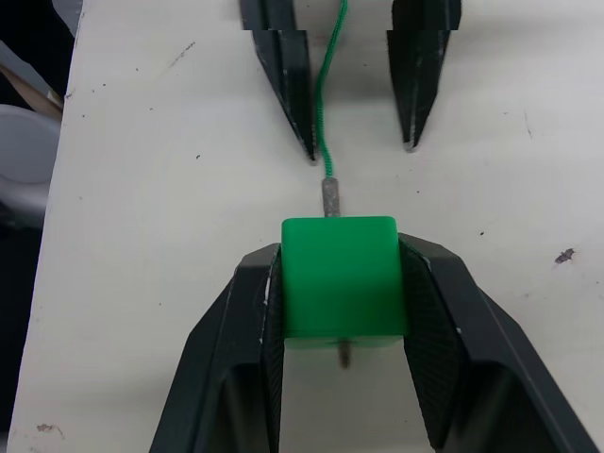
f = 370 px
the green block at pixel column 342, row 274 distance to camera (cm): 8.3
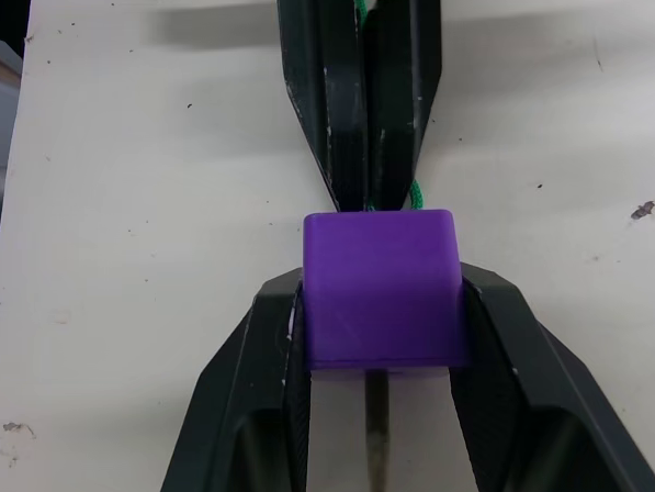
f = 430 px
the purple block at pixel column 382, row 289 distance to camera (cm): 7.8
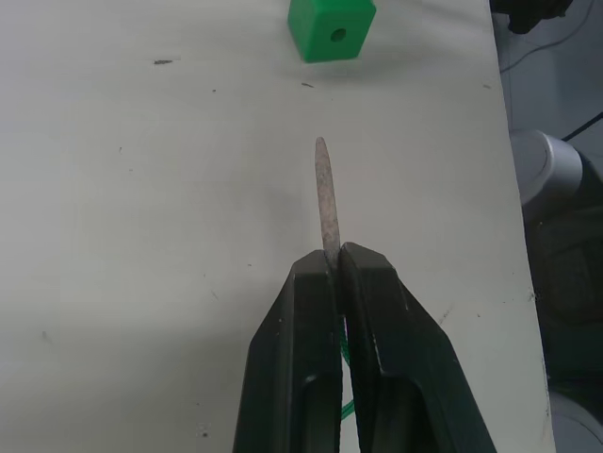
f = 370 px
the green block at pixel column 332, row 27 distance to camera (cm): 15.5
